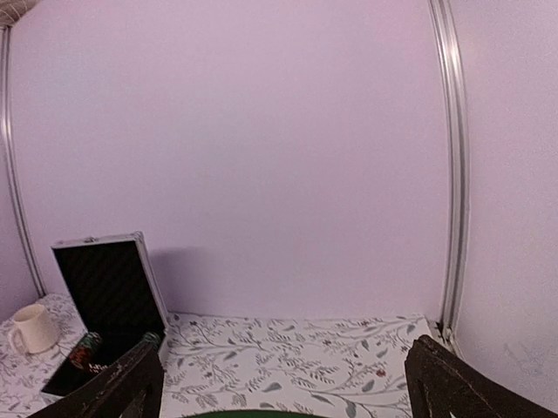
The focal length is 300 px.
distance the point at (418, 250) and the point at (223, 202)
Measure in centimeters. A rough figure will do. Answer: 38 cm
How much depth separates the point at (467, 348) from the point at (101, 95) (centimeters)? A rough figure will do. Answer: 15 cm
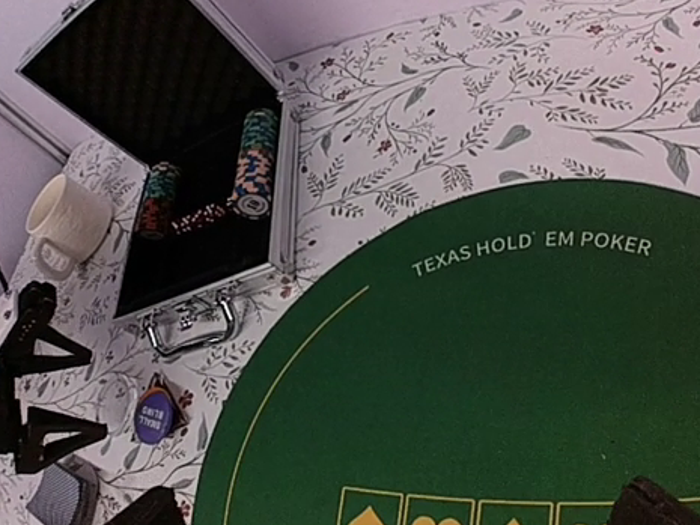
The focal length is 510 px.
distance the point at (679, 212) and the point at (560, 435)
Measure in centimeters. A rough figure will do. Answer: 16 cm
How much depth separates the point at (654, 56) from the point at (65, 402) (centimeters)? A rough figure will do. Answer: 17 cm
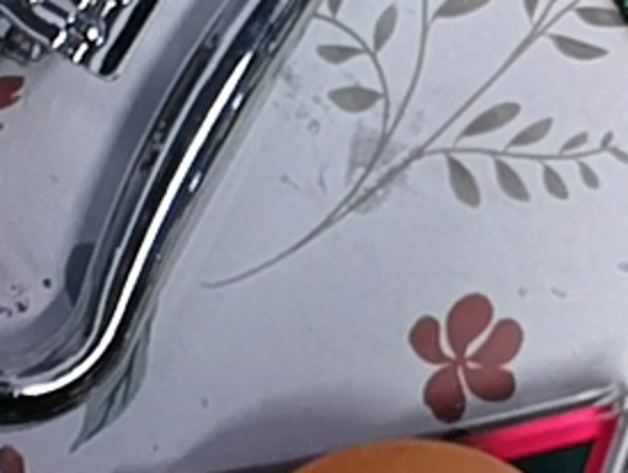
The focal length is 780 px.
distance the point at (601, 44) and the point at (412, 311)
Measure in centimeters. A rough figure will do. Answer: 5 cm
